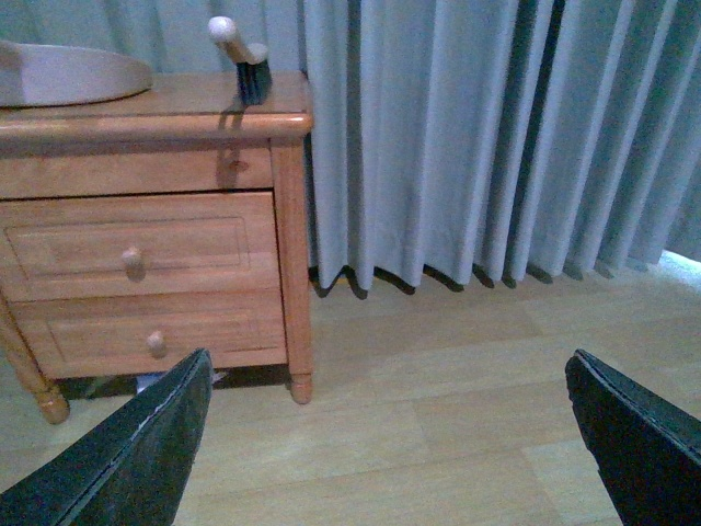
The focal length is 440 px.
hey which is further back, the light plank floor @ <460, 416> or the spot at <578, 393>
the light plank floor @ <460, 416>

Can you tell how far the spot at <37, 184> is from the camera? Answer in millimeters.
523mm

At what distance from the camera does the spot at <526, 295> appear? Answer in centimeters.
109.8cm

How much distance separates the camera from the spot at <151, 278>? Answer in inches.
23.9in

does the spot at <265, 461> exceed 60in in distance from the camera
no

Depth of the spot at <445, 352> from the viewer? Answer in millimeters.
932mm

